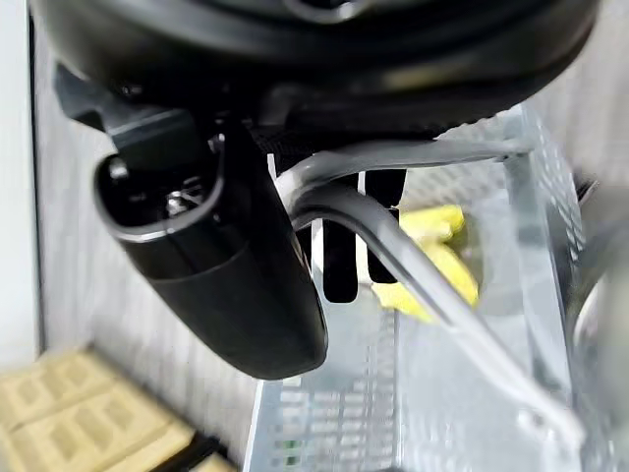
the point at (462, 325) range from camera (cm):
12
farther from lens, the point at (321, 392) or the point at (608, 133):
point at (608, 133)
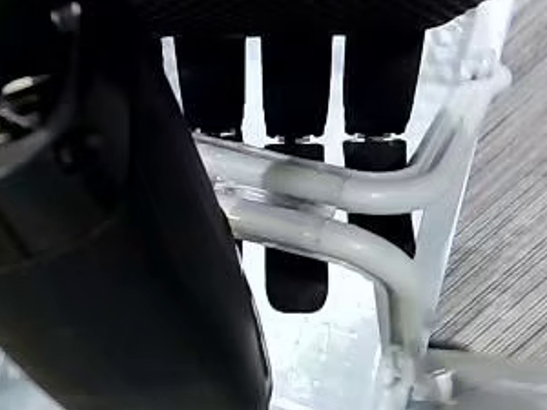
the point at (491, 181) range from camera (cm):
62
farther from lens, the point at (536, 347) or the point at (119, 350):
point at (536, 347)
